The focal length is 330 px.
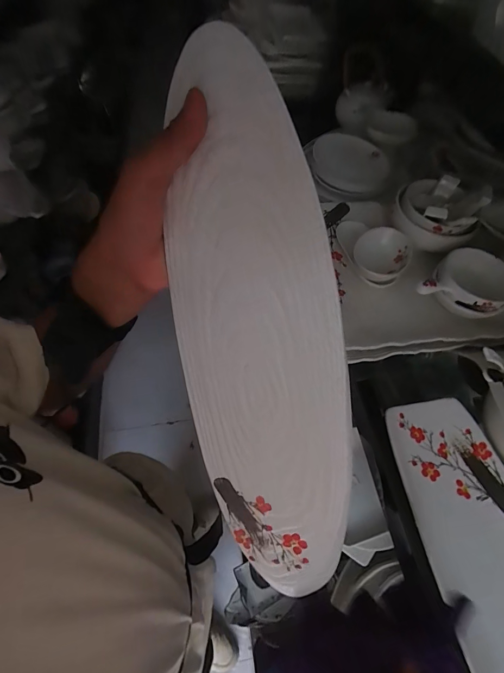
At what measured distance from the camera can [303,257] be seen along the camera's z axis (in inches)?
7.96

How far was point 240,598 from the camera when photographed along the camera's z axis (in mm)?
992

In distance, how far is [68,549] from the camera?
223mm

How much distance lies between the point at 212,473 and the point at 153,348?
1219 millimetres

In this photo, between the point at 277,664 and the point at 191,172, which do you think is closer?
the point at 191,172

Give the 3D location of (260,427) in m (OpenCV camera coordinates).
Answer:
(0.007, 0.072, 0.261)

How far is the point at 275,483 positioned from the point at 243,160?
0.24 m

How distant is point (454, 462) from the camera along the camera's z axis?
455 millimetres

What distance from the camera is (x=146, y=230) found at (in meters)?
0.22

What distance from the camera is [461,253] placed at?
53.5 centimetres

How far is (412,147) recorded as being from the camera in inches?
30.78

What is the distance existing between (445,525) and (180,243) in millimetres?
463

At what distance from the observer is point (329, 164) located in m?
0.74

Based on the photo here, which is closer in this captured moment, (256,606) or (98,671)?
(98,671)

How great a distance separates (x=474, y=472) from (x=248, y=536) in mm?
342

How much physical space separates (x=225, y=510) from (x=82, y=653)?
131mm

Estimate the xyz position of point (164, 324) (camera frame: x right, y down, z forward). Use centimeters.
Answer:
(-37.1, -5.2, 139.1)

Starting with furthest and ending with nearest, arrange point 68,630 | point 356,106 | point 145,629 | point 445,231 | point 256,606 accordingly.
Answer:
point 256,606, point 356,106, point 445,231, point 145,629, point 68,630

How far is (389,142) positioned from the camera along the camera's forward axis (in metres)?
0.80

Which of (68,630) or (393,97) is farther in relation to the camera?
(393,97)

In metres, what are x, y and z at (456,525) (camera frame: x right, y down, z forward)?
(0.259, 0.239, 0.416)

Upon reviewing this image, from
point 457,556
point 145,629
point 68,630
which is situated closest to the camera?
point 68,630

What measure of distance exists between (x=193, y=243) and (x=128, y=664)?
0.30 meters
